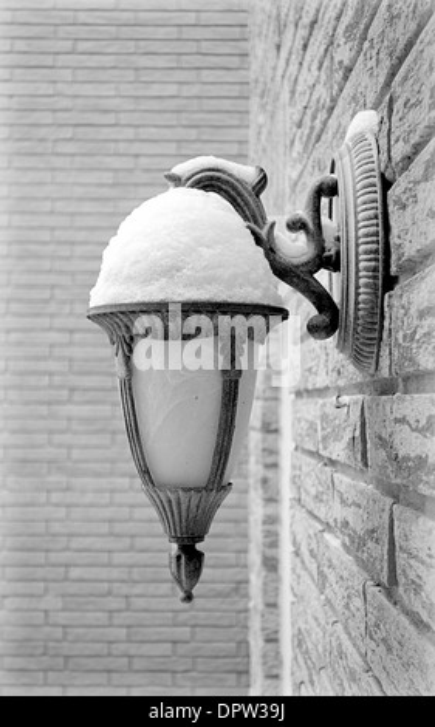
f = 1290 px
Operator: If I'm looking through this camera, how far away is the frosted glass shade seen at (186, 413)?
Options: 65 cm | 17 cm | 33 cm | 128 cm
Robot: 128 cm
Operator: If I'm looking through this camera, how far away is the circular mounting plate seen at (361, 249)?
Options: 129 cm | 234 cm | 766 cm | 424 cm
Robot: 129 cm
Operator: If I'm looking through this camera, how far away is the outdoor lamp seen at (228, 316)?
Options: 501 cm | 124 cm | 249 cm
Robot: 124 cm
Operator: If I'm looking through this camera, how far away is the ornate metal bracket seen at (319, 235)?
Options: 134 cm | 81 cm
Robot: 134 cm
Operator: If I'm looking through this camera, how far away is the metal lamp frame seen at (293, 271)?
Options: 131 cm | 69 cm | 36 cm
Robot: 131 cm
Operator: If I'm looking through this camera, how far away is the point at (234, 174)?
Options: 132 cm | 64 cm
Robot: 132 cm
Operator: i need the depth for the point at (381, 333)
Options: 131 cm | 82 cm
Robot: 131 cm
